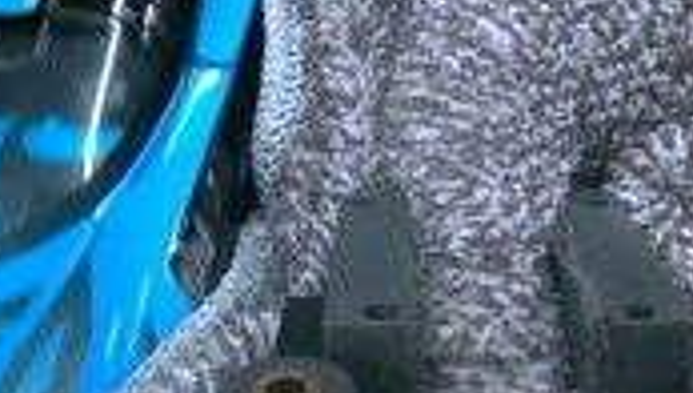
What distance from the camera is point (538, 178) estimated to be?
0.266 ft

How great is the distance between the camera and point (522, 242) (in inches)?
3.08

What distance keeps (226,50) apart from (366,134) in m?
0.034

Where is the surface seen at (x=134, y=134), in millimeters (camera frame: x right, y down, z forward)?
(-27, -8, 115)

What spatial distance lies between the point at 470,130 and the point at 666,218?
0.075ft

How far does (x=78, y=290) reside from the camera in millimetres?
106

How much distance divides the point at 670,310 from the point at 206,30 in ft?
0.260

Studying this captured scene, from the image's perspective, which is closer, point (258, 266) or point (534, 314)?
point (534, 314)

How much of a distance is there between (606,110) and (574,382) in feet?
0.092

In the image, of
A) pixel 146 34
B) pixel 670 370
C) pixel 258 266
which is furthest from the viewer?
pixel 146 34

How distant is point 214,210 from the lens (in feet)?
0.348

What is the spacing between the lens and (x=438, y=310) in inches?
2.99

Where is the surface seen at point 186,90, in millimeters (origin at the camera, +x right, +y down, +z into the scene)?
(-21, -14, 118)

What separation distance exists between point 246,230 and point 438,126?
0.031 meters

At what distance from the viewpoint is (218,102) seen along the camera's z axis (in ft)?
0.378

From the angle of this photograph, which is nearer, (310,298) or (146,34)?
(310,298)

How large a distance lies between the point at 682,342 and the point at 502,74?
1.23 inches

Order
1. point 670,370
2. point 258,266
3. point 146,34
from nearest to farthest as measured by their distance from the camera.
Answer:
1. point 670,370
2. point 258,266
3. point 146,34

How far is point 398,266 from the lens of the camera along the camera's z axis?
2.84 inches

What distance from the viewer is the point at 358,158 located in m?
0.094

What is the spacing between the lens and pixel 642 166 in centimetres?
8.8

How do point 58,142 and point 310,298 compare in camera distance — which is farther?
point 58,142

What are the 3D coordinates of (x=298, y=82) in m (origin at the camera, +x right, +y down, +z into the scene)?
(-0.005, -0.013, 0.102)
